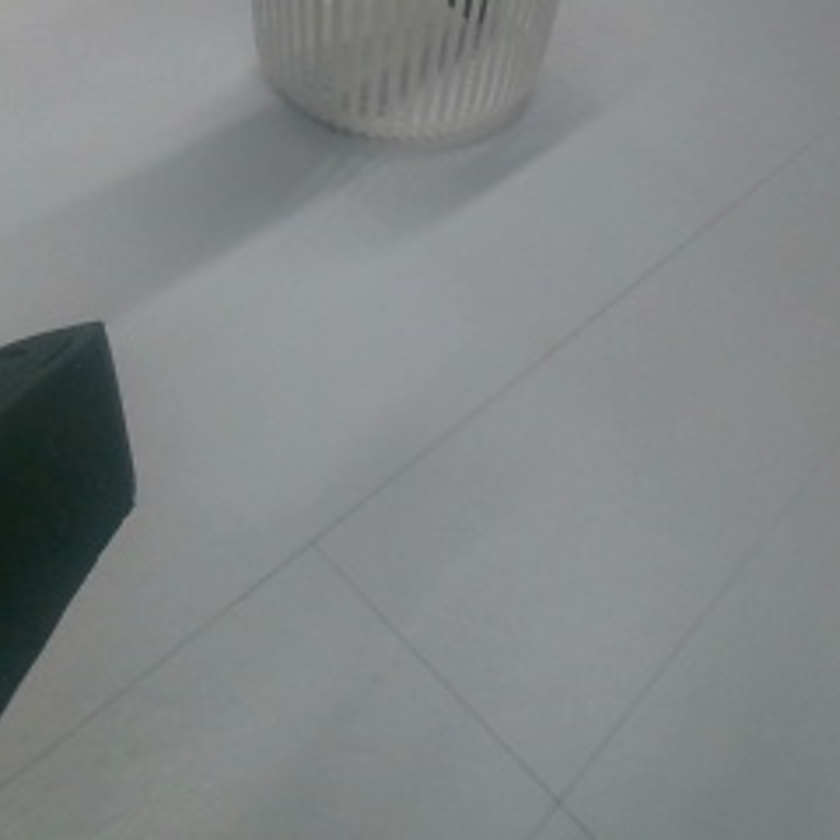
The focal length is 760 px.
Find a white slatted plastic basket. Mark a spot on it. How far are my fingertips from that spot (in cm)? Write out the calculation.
Where the fingertips would meet: pixel (492, 387), depth ≈ 10.8 cm
White slatted plastic basket: pixel (404, 68), depth ≈ 27.6 cm
Ahead = object depth − fingertip depth = 27.6 − 10.8 = 16.8 cm
Right of the fingertips ≈ -2.5 cm
Down from the fingertips ≈ -12.4 cm
Distance = √(ahead² + right² + down²) = √(16.8² + (-2.5)² + (-12.4)²) = 21.0 cm
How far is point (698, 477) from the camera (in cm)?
24.8
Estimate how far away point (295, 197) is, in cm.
28.3
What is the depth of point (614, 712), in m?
0.202
